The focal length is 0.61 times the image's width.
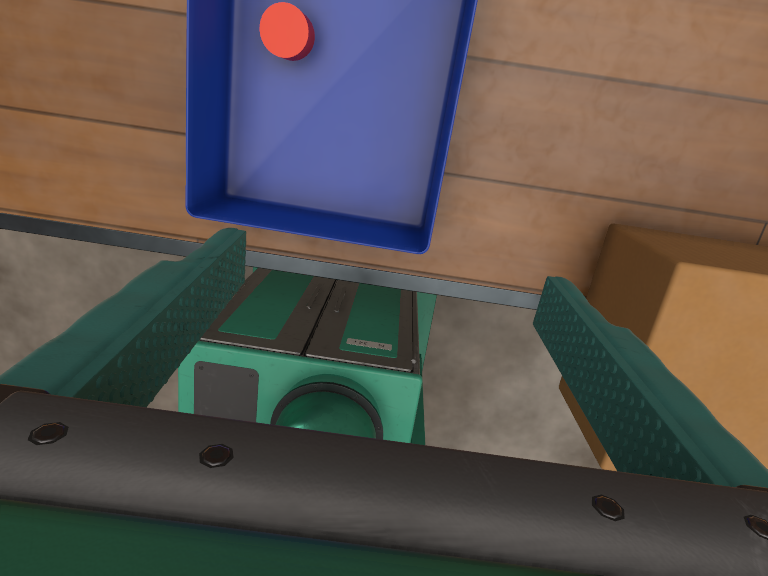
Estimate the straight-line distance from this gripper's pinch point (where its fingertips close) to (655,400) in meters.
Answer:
0.112

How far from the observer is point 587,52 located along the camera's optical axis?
57.1 centimetres

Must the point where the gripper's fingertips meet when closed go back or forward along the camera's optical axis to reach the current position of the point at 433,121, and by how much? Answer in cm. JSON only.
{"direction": "forward", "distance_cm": 39.6}

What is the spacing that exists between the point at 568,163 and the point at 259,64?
1.341 ft

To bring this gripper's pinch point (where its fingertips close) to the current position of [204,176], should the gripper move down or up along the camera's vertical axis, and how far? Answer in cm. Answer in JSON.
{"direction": "up", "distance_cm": 12.9}

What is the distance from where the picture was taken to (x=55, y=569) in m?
0.051

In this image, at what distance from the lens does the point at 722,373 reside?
51.0 centimetres

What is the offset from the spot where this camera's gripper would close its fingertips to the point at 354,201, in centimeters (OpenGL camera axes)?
(-4.4, 11.2, -43.6)

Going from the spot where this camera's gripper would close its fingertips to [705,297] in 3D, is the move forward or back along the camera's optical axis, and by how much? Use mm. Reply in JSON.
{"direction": "forward", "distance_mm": 274}

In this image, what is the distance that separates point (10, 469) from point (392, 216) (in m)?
0.602

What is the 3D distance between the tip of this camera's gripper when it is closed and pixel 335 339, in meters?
0.658

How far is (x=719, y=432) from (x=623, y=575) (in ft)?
0.233

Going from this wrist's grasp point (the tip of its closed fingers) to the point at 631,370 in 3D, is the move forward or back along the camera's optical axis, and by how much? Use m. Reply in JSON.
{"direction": "back", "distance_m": 0.071}

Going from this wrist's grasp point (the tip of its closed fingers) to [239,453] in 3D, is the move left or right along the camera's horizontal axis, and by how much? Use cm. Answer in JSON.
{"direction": "left", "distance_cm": 2.6}

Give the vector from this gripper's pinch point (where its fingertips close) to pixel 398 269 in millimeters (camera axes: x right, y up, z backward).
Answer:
(16, 22, -471)

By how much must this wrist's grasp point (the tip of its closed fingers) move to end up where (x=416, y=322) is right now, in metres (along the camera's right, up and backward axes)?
(0.062, -0.075, -0.777)

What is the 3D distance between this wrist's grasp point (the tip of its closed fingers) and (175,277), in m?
0.092

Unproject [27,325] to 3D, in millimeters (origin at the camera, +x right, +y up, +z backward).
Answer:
(-1240, -130, -1666)

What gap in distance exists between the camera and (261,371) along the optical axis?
0.778 metres

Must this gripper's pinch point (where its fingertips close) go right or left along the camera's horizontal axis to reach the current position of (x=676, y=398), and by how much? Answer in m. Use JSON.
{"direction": "right", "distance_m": 0.072}
